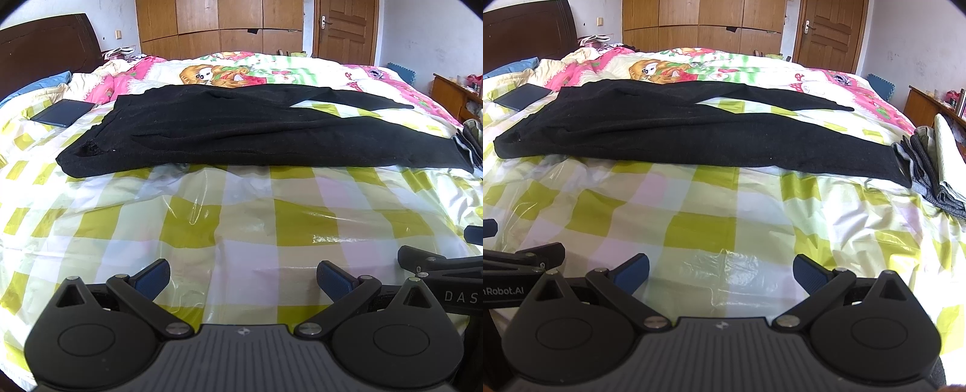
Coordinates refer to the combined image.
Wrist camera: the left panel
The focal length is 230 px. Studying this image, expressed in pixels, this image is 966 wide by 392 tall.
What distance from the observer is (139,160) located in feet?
0.932

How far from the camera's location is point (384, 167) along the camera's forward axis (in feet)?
0.982

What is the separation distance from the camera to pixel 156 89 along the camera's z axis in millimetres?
511

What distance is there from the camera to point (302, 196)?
241mm

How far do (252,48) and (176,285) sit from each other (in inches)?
93.65

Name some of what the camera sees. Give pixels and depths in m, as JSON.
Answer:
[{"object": "green-and-white checked plastic sheet", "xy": [229, 217], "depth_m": 0.218}, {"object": "black pants", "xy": [229, 136], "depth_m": 0.326}]

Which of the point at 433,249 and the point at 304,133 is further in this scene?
the point at 304,133

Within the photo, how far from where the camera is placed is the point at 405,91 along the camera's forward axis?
732 mm

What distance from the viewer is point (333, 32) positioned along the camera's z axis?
2.007m

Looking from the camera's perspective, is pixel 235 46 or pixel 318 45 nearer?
pixel 235 46

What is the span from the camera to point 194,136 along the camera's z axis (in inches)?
12.71

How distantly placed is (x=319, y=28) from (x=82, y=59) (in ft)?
8.460

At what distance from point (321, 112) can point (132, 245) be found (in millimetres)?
397

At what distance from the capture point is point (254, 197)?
0.238 metres

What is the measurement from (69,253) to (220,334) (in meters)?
0.210

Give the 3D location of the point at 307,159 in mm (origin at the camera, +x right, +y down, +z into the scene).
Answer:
(87, -65, 286)

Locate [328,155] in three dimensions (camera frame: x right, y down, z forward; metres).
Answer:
(0.121, -0.074, 0.298)

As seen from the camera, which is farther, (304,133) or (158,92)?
(158,92)
